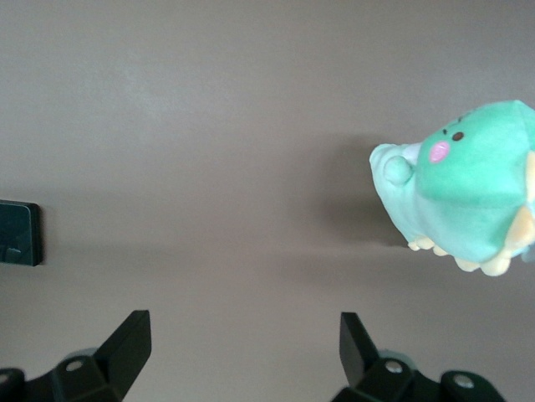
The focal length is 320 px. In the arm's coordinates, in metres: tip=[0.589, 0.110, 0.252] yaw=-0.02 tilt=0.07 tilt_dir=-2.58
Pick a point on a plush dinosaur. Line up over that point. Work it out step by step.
Plush dinosaur: at (456, 190)
Going straight down, the gripper lands at: (270, 218)
Error right in the image: about 0.146 m
Error up in the image: about 0.056 m
Image right, in the arm's axes = (cos(yaw), sin(yaw)) = (cos(-0.02), sin(-0.02)) = (1.000, -0.020)
Image up, in the arm's axes = (-sin(yaw), cos(yaw)) = (0.020, 1.000)
Move = error right * image right + error up * image up = 0.146 * (1.000, -0.020) + 0.056 * (0.020, 1.000) = (0.147, 0.053) m
New position = tip + move = (0.589, 0.110) + (0.147, 0.053) = (0.736, 0.163) m
Distance to move = sqrt(0.147^2 + 0.053^2) = 0.156 m
Lined up already (within 0.02 m)? 0.156 >= 0.02, so no
